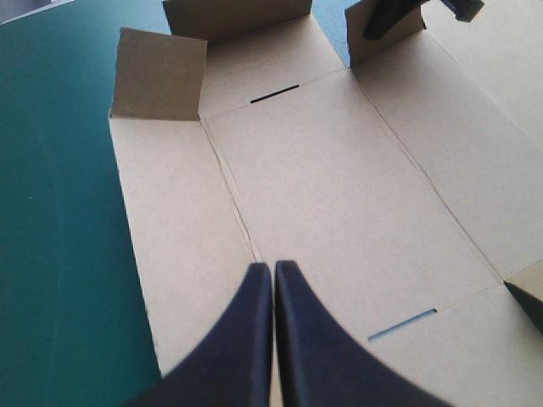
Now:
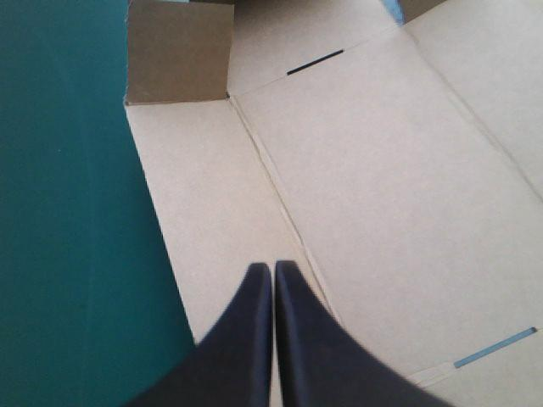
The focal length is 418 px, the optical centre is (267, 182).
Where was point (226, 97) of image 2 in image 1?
[197, 119]
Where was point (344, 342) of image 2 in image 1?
on the gripper
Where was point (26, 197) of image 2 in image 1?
out of view
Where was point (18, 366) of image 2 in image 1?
out of view
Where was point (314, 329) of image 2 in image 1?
on the gripper
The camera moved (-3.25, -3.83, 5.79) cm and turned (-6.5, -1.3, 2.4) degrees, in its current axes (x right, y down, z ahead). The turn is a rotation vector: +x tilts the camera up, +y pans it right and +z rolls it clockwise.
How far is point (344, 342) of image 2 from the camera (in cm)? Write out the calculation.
Match in image 1: it moves with the camera, so can't triangulate
Estimated depth ≈ 7.7 cm
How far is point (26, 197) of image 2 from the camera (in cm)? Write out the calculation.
Match in image 1: out of view, so can't triangulate
Estimated depth ≈ 37.9 cm
